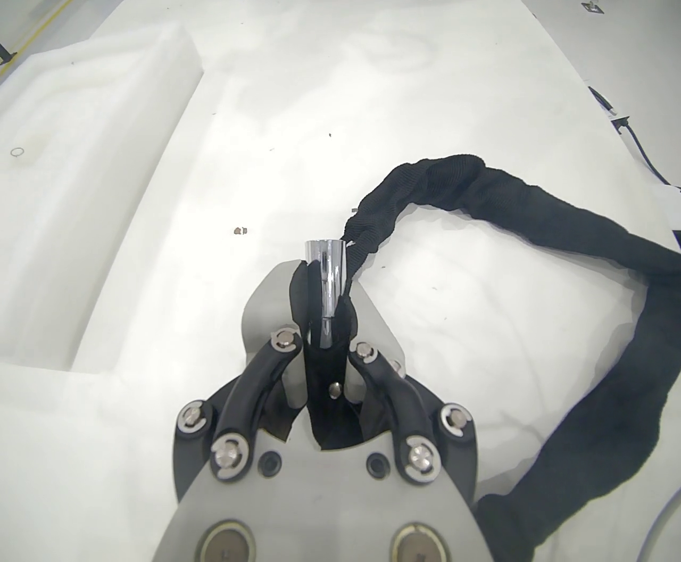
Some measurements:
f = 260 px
Depth to point <180, 441>, please.
1. 4.1 cm
2. 6.5 cm
2.
Point <167, 77> and point <359, 75>: distance?
1. 29.1 cm
2. 17.0 cm
2.
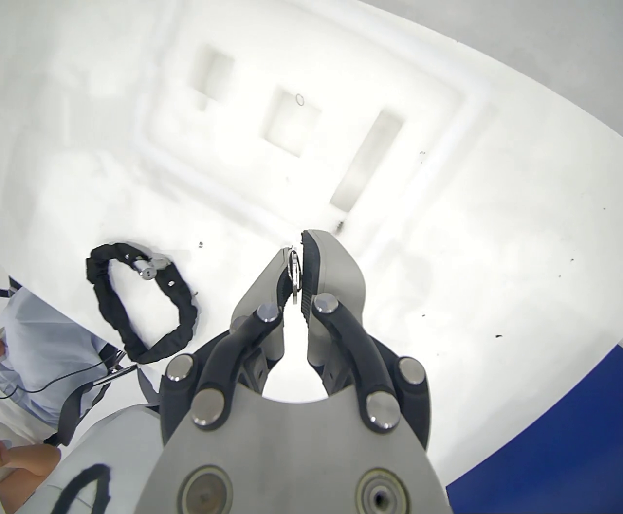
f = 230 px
Depth to point <460, 263>, please.
1. 112.1 cm
2. 233.6 cm
3. 53.8 cm
4. 25.8 cm
4.
Point <138, 463> and the small metal key at <293, 271>: distance?
1. 142.0 cm
2. 225.5 cm
3. 89.5 cm
4. 56.4 cm
4.
